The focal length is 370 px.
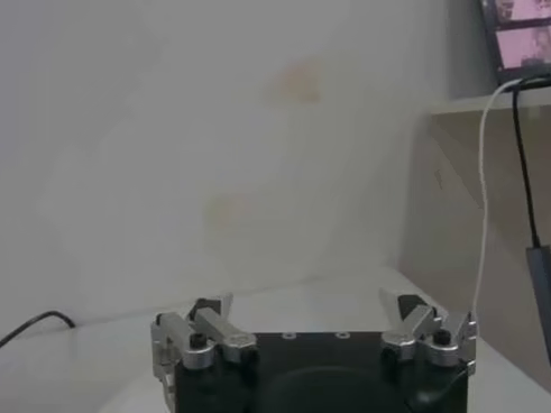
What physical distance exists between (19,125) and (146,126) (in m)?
0.175

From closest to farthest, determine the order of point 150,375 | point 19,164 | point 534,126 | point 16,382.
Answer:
point 150,375, point 16,382, point 19,164, point 534,126

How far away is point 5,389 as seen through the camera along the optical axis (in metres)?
0.447

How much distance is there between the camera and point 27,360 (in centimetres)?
50.4

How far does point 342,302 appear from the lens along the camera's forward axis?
0.532 m

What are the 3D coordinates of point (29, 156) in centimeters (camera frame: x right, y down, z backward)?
(-35.9, -7.3, -55.2)

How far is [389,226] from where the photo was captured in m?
0.637

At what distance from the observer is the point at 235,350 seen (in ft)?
0.469

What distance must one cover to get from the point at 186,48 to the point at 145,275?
0.355 metres

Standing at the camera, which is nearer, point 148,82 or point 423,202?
point 148,82

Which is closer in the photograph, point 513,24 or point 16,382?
point 16,382

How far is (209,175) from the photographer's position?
0.587 m

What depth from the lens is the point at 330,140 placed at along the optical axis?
1.981ft

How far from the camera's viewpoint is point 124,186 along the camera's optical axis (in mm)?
574

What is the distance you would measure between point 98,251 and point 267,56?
0.400 m

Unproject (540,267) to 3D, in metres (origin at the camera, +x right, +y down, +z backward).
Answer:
(0.277, 0.064, -0.371)

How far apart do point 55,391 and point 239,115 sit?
433 mm

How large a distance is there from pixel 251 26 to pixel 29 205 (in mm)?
428

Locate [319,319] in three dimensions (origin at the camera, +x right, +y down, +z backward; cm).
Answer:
(6.0, 15.3, -49.7)

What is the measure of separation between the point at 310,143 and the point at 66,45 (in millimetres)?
380

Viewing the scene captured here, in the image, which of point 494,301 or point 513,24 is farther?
point 494,301

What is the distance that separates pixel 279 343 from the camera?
158 mm

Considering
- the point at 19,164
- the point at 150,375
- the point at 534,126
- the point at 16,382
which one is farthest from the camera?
the point at 534,126
